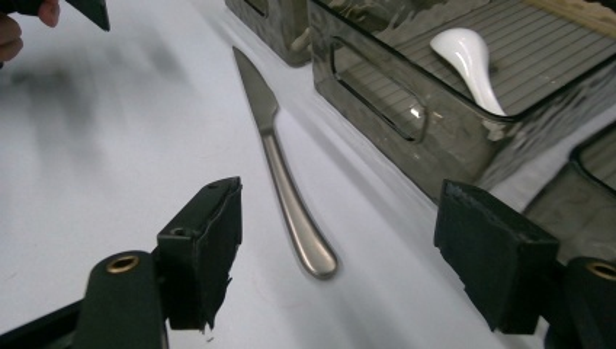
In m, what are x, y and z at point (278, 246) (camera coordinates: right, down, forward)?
(-0.017, 0.041, 0.181)

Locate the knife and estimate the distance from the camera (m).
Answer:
(286, 181), 0.204 m

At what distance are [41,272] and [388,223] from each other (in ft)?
0.677

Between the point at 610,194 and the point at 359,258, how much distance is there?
0.107 meters

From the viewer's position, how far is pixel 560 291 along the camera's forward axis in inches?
2.40

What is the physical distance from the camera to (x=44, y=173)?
0.232 metres

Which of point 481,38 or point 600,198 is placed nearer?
point 600,198

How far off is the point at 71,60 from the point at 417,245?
14.51 inches

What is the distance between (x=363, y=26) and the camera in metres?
0.255

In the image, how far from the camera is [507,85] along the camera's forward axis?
244 mm

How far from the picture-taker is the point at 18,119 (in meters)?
0.270

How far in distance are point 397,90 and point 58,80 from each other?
314 mm

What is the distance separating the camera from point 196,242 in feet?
0.214

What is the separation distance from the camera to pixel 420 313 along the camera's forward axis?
15.3cm

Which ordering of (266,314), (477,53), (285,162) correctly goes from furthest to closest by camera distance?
(477,53), (285,162), (266,314)

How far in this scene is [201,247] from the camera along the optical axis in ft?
0.217

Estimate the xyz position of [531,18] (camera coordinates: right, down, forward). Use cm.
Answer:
(21.0, -14.7, 29.5)

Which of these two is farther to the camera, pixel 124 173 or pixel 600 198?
pixel 124 173
